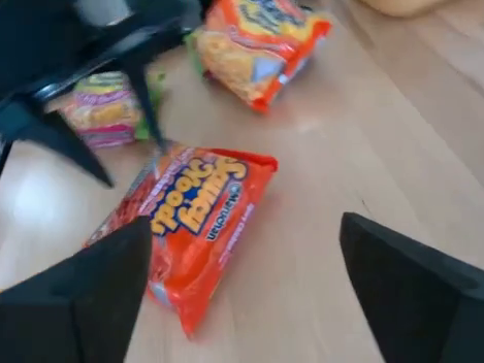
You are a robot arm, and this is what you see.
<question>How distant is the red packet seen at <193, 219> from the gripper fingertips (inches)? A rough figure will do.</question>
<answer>5 in</answer>
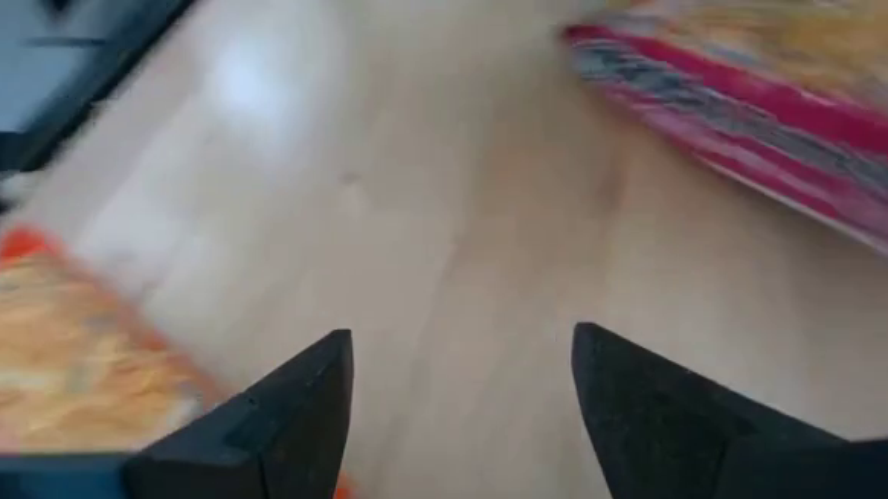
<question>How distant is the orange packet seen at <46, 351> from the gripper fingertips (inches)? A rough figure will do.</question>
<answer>4 in</answer>
